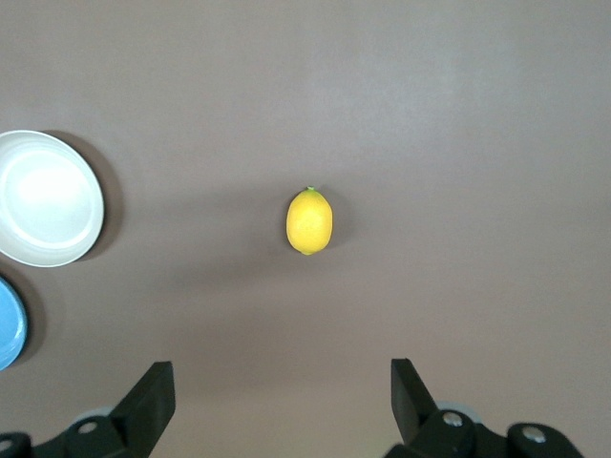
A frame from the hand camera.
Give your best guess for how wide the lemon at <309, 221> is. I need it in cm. 6.2
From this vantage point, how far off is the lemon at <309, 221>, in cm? 47.8
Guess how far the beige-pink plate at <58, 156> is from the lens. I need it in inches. 20.3
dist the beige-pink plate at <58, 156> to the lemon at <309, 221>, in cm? 36.7
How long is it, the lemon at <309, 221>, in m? 0.091
